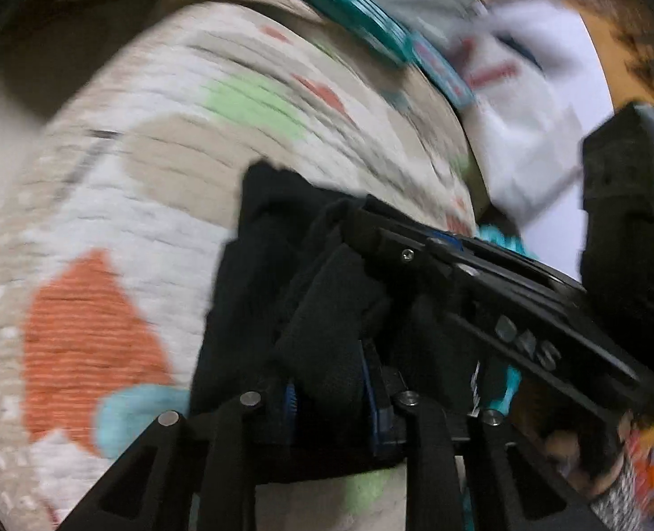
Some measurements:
Is the quilted bed cover at (110, 223) nearer the camera than the spot at pixel (241, 52), or is it the reverse? Answer: Closer: the quilted bed cover at (110, 223)
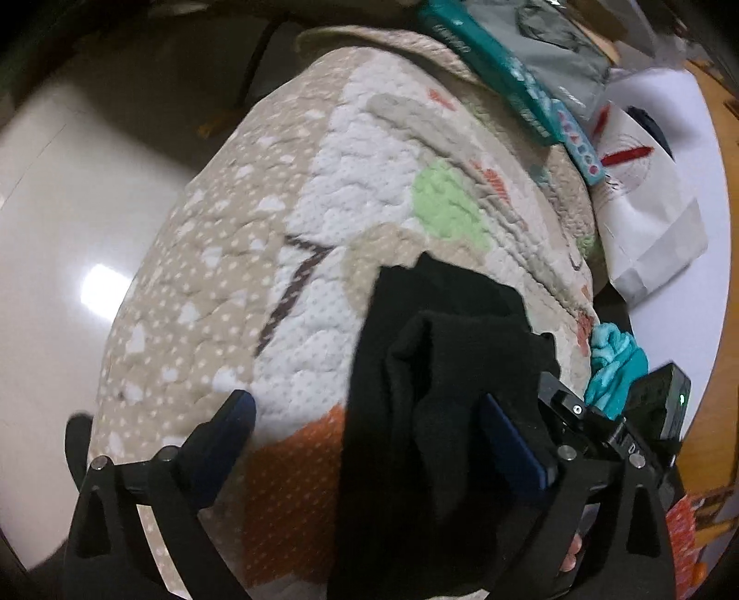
Is the spot at pixel (165, 177) nearer the camera than the quilt at (324, 194), or is it the reverse? Answer: Closer: the quilt at (324, 194)
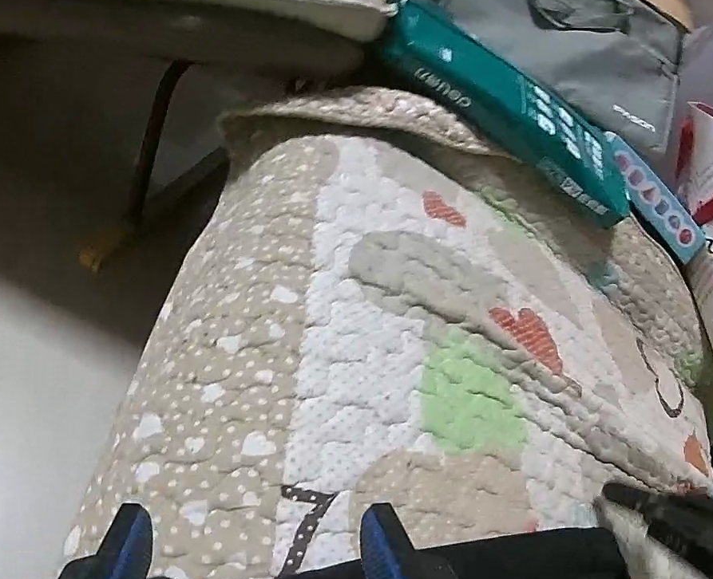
Is the spot at pixel (217, 577) nearer the camera than the grey fabric bag at (569, 33), or is it the reverse? Answer: Closer: the spot at pixel (217, 577)
